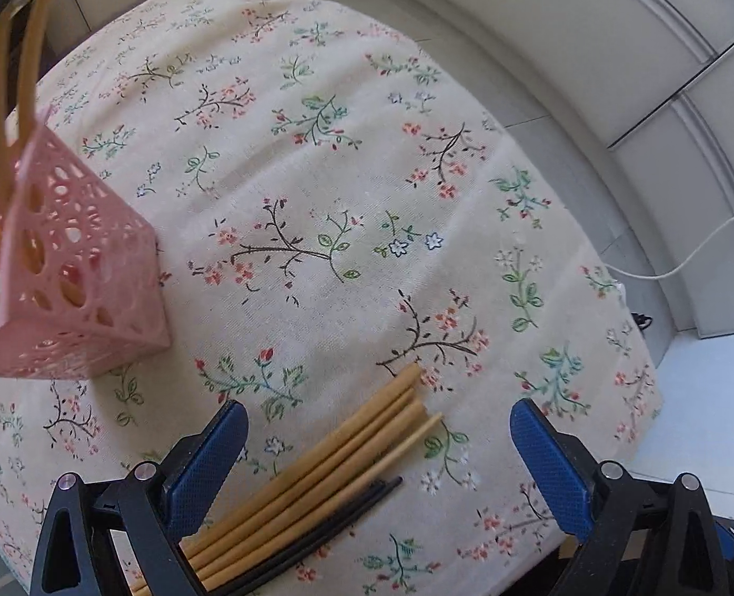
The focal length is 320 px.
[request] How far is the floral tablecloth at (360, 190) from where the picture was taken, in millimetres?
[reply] roughly 161 millimetres
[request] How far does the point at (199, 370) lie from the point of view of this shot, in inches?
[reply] roughly 5.3 inches
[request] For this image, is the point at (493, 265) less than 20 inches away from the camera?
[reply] yep
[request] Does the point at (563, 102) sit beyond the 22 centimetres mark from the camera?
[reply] yep
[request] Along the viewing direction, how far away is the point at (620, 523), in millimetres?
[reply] roughly 40 millimetres
